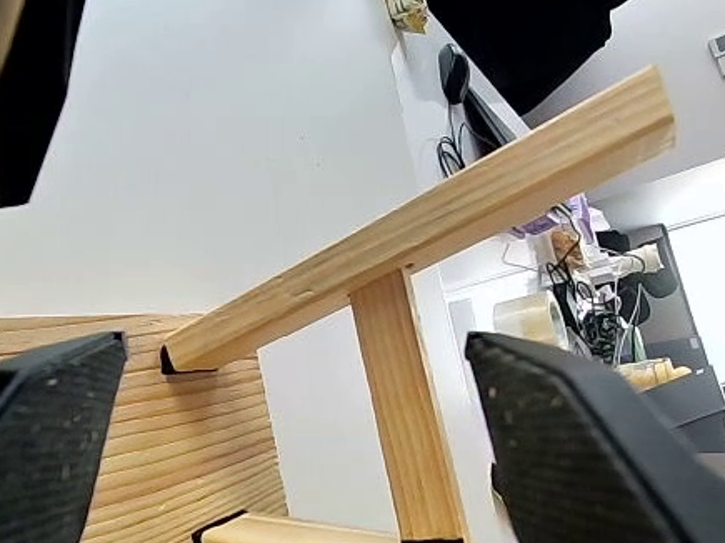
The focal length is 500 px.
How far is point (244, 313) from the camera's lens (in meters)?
0.193

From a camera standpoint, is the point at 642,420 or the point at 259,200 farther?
the point at 259,200

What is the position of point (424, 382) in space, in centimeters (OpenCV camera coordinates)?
(2.0, 3.7, 16.9)

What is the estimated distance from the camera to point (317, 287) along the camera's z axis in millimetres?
177

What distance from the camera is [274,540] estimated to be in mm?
184

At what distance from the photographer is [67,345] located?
82 millimetres

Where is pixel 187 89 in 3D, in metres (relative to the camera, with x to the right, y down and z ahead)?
(-0.100, -0.104, 0.292)

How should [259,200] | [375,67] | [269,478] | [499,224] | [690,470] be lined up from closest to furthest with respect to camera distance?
1. [690,470]
2. [499,224]
3. [269,478]
4. [259,200]
5. [375,67]

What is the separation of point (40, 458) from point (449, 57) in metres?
0.790

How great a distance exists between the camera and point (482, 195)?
15.2cm

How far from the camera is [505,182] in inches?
5.88

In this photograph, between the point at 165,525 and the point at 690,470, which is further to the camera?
the point at 165,525

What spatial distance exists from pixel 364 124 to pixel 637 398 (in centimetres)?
43.0

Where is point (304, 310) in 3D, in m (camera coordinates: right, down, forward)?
(-0.021, 0.014, 0.184)

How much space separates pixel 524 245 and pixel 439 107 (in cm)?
25.3

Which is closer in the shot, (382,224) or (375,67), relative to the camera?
(382,224)

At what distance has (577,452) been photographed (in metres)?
0.065

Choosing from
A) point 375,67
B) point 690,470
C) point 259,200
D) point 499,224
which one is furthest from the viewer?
point 375,67

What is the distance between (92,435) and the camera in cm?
8.1

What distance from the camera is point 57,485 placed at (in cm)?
6.9

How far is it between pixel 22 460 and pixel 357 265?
12.1 cm

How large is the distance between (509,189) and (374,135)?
1.157ft

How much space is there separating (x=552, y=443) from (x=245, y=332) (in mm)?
143
